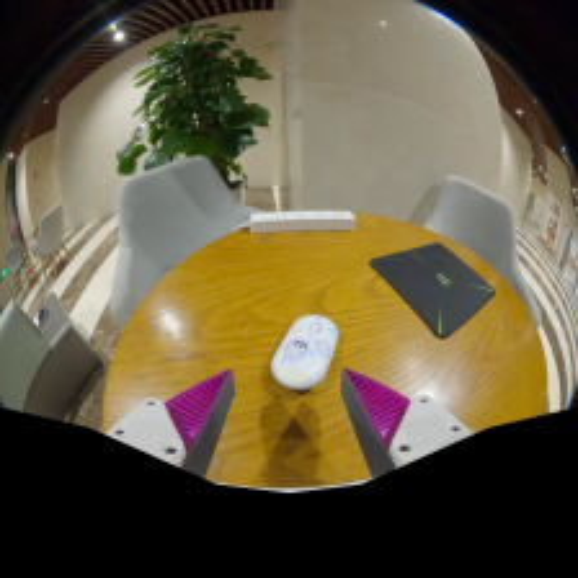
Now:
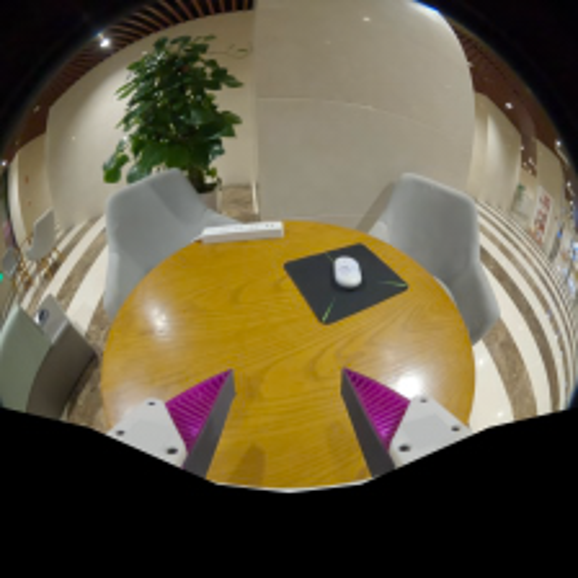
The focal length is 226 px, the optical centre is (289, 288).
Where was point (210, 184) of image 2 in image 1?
[234, 181]
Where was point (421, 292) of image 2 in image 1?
[504, 298]
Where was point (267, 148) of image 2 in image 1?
[312, 135]
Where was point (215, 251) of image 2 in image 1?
[270, 242]
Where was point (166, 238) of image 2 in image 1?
[188, 234]
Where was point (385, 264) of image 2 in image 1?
[468, 266]
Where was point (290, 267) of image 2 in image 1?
[377, 265]
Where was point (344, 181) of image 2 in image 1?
[391, 180]
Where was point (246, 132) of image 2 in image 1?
[267, 134]
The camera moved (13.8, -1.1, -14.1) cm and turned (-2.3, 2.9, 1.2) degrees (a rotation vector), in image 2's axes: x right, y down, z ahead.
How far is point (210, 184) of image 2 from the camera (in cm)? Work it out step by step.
In image 1: (234, 181)
Lens distortion: too large to triangulate
Estimated depth ~ 167.2 cm
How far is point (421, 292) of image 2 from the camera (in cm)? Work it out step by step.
In image 1: (504, 298)
Lens distortion: too large to triangulate
Estimated depth ~ 47.7 cm
